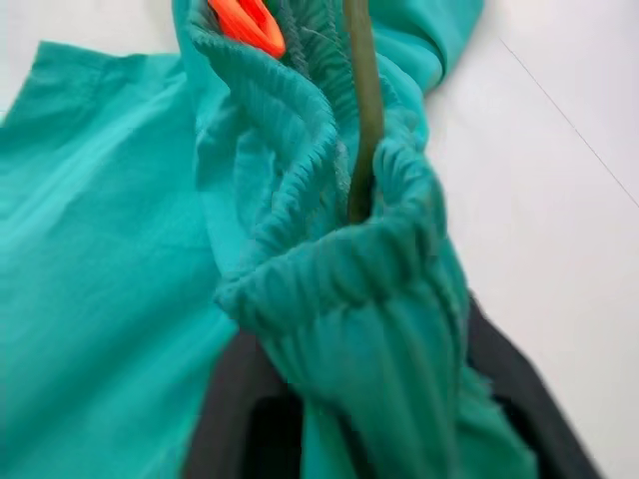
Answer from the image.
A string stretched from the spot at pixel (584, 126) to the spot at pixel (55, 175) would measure 340 millimetres.
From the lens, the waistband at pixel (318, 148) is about 81 millimetres away.
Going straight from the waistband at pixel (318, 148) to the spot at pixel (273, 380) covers 46 millimetres.
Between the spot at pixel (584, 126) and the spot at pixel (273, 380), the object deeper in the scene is the spot at pixel (584, 126).
